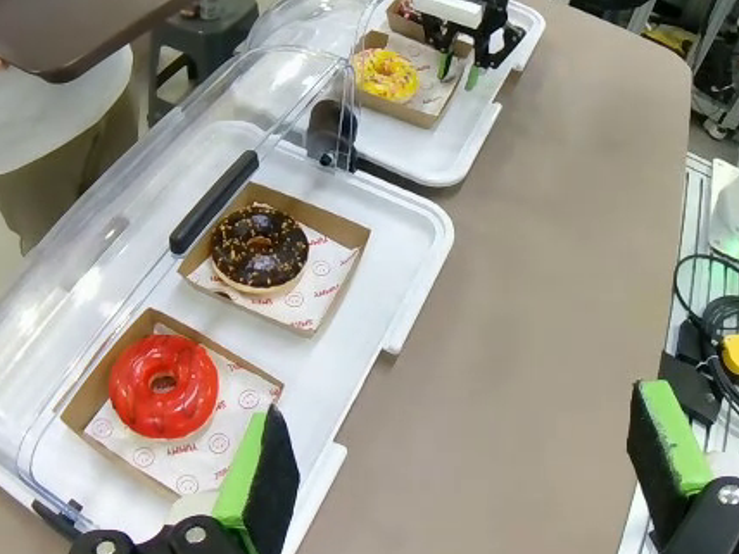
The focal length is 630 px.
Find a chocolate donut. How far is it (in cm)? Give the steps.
Location: (258, 244)
Endpoints: (211, 248), (308, 248)
Apparent span = 308 - 211 = 97 px
True span ≈ 9.1 cm
Distance from the camera = focal length · true span / apparent span = 630 · 9.1 / 97 = 59.1 cm
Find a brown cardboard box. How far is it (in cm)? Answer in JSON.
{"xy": [354, 235], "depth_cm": 61.9}
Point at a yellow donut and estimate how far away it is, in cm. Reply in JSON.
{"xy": [384, 71], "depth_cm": 77.7}
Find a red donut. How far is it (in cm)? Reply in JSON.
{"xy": [166, 377], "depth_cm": 48.5}
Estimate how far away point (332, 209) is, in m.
0.646
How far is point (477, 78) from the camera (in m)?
0.837
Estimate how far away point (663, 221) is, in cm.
74.5
